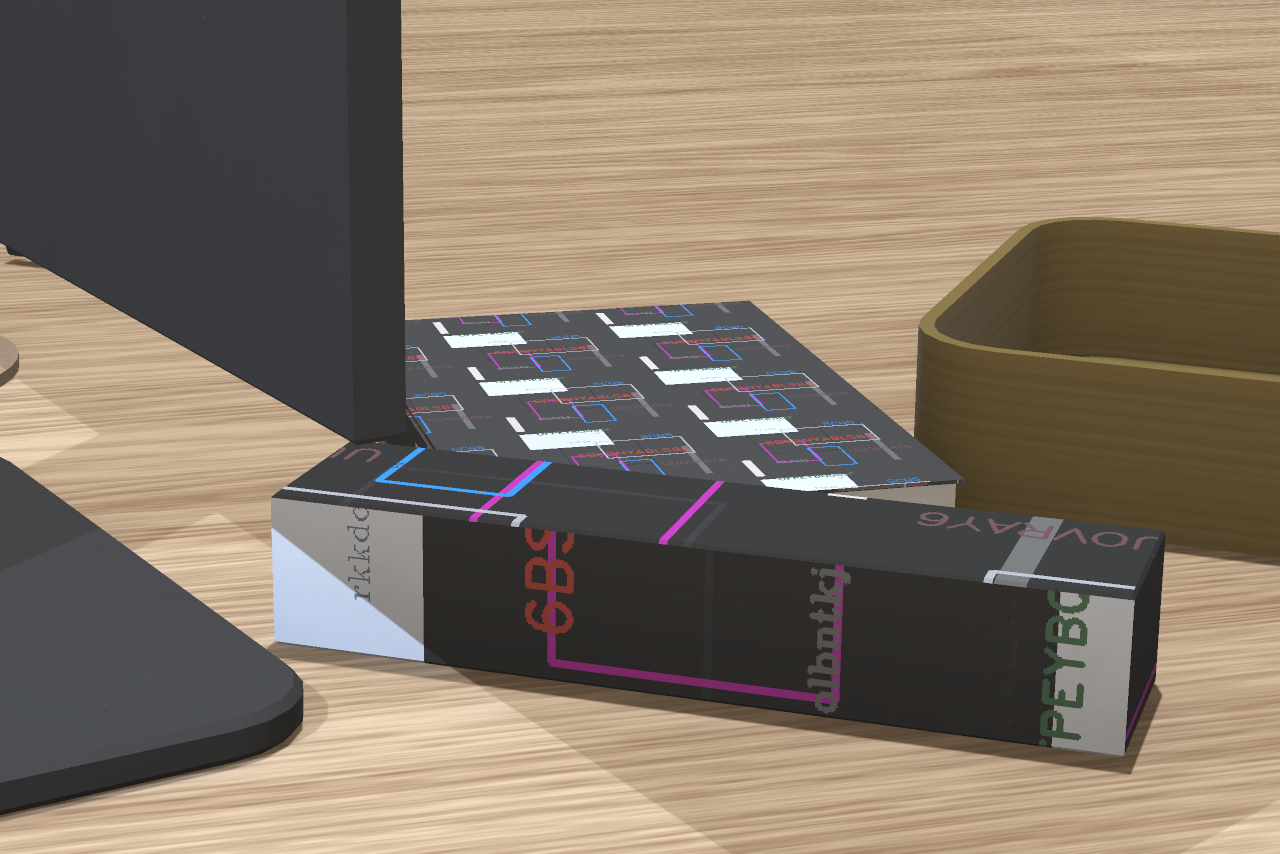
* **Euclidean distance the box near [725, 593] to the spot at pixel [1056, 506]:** 154 millimetres.
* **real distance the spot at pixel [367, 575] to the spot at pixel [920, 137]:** 651 millimetres.
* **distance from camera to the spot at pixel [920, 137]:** 1265 millimetres.
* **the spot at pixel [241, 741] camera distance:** 608 millimetres.
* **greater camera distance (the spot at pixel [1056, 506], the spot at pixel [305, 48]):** The spot at pixel [1056, 506].
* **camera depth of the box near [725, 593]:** 636 millimetres.
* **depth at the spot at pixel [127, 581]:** 686 millimetres.
